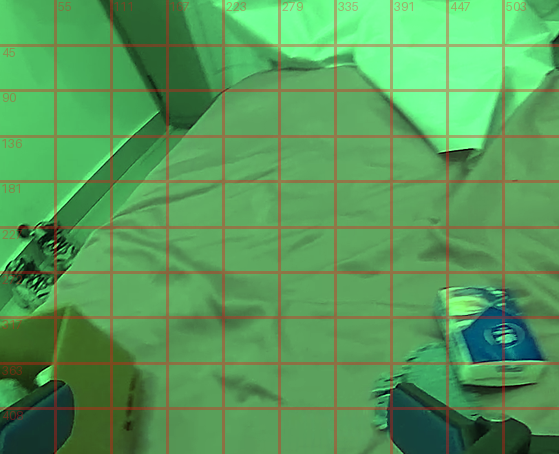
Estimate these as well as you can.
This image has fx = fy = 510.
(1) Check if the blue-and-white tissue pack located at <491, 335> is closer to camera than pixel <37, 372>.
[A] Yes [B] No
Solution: [A] Yes
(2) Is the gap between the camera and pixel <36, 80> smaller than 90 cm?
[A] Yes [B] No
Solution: [B] No
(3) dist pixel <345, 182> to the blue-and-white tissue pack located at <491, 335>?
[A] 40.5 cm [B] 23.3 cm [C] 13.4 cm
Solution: [B] 23.3 cm
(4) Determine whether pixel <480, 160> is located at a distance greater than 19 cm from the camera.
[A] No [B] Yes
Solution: [B] Yes
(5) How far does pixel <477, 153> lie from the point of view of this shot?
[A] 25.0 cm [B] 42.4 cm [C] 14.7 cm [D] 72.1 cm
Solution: [B] 42.4 cm
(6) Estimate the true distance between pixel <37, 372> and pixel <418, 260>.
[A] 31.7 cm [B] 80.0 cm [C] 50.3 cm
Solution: [A] 31.7 cm
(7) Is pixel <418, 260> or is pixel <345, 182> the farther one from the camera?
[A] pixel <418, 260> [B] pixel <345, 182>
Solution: [B] pixel <345, 182>
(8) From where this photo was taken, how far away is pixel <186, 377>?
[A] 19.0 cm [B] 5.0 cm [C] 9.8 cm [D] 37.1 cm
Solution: [D] 37.1 cm
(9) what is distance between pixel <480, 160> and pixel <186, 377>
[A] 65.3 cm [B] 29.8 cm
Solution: [B] 29.8 cm
